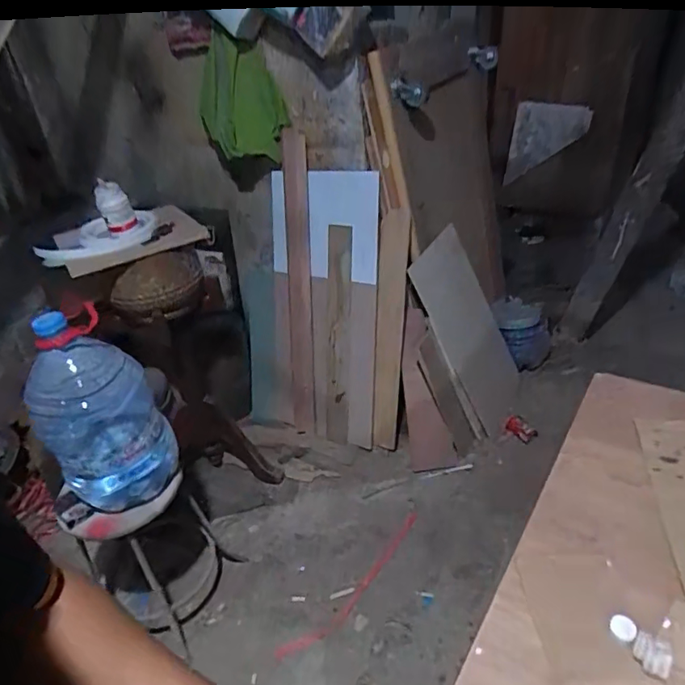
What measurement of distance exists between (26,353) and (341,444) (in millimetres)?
1328

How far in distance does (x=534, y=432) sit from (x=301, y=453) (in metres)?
0.828

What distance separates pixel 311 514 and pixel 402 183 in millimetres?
1059

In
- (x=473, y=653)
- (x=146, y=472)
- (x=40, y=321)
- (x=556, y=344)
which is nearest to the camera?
(x=473, y=653)

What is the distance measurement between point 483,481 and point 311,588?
0.655 meters

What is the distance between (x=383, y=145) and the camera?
129.6cm

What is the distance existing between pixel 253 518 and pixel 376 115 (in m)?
1.242

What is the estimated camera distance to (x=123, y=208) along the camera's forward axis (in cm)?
127.4

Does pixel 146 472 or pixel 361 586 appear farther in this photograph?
pixel 361 586

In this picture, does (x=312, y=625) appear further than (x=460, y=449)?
No

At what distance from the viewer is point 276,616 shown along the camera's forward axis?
4.629ft

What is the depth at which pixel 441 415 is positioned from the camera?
1.848 meters

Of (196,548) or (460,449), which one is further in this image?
(460,449)

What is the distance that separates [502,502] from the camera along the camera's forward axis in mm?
1653

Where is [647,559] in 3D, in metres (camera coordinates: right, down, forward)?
(0.397, 0.283, 0.682)

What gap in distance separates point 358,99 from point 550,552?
1.048m

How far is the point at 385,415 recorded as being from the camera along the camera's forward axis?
190.1 cm

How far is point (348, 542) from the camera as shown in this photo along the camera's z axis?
5.282 feet

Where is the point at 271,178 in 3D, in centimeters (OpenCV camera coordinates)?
(-21.8, -50.2, 159.7)

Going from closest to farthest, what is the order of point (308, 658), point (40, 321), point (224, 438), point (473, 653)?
point (473, 653)
point (40, 321)
point (308, 658)
point (224, 438)

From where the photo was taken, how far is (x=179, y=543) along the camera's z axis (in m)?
1.494

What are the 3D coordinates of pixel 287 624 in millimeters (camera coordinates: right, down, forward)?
(-145, 753, 1395)

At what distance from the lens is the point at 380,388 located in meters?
1.912
